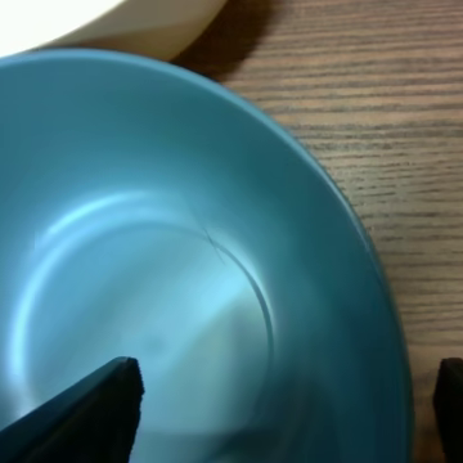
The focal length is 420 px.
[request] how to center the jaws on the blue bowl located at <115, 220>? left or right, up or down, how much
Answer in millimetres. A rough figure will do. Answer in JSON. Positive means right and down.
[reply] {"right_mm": -66, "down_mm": -6}
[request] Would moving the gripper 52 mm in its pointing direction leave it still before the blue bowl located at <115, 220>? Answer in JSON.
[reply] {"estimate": true}
